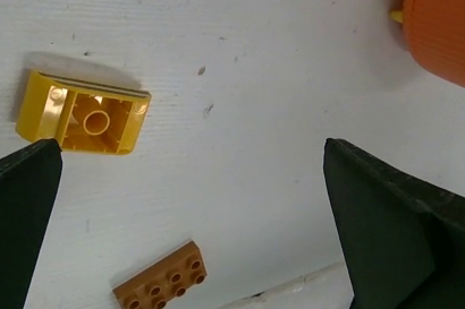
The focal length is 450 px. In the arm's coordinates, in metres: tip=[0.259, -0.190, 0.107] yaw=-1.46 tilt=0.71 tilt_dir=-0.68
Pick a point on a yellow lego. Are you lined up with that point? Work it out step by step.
Yellow lego: at (83, 113)
Spot straight below the gripper: (94, 67)
Error right in the picture ≈ -0.013 m
Error up in the picture ≈ -0.015 m
Picture right, in the arm's axes = (cos(yaw), sin(yaw)) = (cos(-1.46), sin(-1.46)) = (0.111, -0.994)
Picture up, in the arm's axes = (-sin(yaw), cos(yaw)) = (0.994, 0.111)
Move = error right × picture right + error up × picture up = -0.013 × (0.111, -0.994) + (-0.015) × (0.994, 0.111) = (-0.016, 0.011) m
Goal = tip + move = (0.259, -0.190) + (-0.016, 0.011) = (0.243, -0.179) m
Distance to move = √((-0.016)² + 0.011²) = 0.019 m
Lined up (within 0.02 m)? 0.019 < 0.02, so yes
